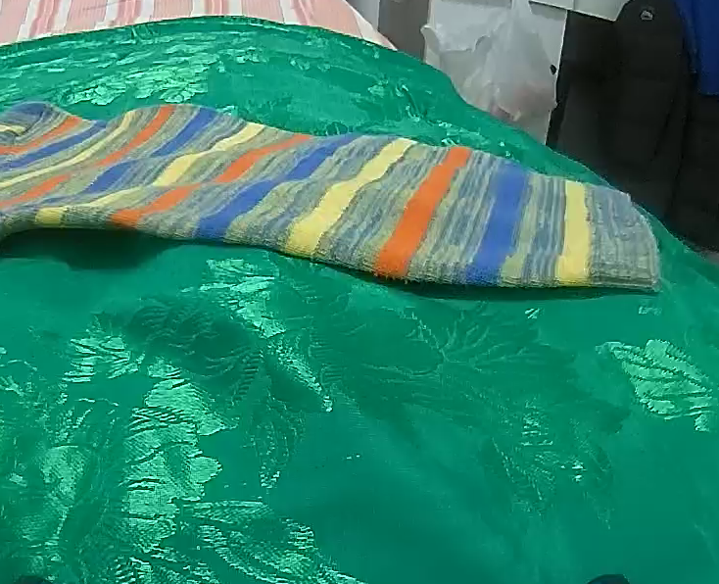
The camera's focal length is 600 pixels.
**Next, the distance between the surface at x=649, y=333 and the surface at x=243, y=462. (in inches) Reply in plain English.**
A string stretched from the surface at x=649, y=333 to the surface at x=243, y=462 would measure 4.5 inches.

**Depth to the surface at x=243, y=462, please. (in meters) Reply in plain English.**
The camera sees the surface at x=243, y=462 at a depth of 0.118 meters.

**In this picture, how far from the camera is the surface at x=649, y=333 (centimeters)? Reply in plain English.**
The surface at x=649, y=333 has a depth from the camera of 15.4 centimeters.

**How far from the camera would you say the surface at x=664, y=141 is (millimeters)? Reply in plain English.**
In camera coordinates, the surface at x=664, y=141 has a depth of 1510 millimeters.

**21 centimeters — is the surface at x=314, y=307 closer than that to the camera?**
Yes

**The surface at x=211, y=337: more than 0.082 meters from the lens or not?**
Yes

